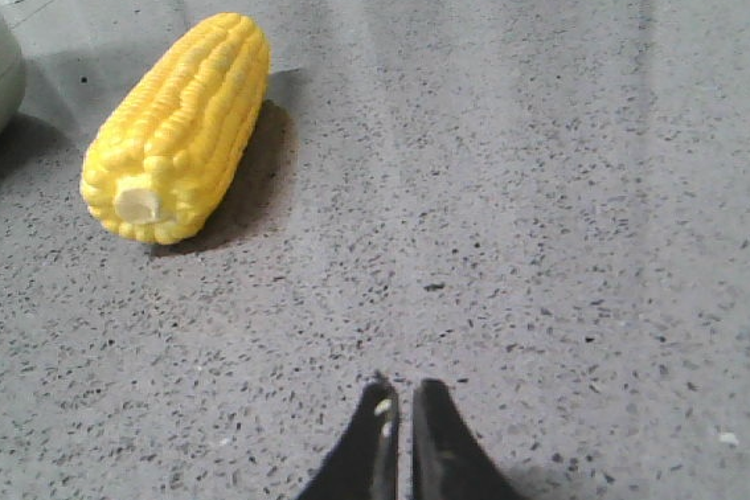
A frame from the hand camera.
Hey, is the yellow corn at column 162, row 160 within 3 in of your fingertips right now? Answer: no
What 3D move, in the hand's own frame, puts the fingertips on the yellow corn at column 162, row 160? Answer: left 3.1 in; up 0.9 in; forward 4.6 in
